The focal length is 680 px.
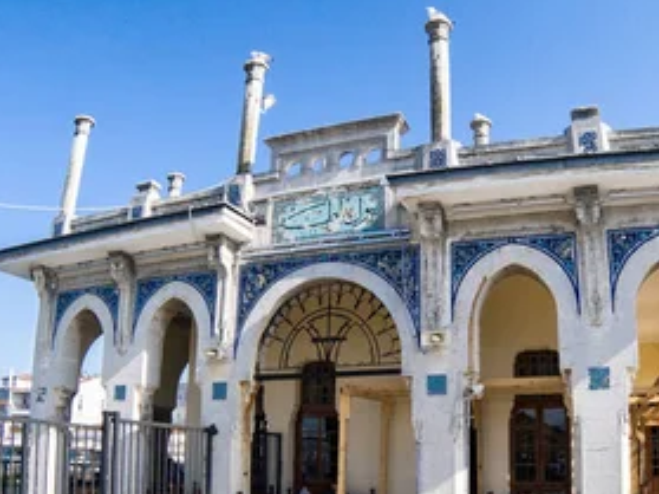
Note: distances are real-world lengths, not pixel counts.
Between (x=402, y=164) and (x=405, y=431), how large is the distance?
4536mm

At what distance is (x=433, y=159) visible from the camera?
9.38 metres

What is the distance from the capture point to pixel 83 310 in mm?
12059

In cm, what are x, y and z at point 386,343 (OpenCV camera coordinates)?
(99, 168, 1159)

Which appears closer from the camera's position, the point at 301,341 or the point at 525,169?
the point at 525,169

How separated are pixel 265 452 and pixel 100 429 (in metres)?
4.06

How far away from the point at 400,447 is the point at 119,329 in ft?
16.4

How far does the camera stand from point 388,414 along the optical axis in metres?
10.6

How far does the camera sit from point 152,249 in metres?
11.1

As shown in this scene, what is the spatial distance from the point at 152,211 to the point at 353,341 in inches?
157

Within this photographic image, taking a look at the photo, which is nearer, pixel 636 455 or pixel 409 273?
pixel 409 273

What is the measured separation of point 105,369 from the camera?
10979 mm

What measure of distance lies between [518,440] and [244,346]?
4829 millimetres

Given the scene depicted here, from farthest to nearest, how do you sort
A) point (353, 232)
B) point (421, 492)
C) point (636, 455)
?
point (636, 455)
point (353, 232)
point (421, 492)

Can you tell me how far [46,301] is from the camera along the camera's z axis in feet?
40.6

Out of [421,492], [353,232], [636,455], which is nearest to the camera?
[421,492]

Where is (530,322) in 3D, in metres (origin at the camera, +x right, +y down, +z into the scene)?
(3.49, 1.31, 11.51)

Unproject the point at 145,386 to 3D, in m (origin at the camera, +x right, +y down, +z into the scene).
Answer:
(-2.88, 2.22, 10.79)

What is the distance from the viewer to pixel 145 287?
11.3 metres

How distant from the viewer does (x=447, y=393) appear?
844 centimetres

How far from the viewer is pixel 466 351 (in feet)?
28.2

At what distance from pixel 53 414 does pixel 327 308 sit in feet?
16.7

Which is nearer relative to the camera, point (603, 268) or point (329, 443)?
point (603, 268)
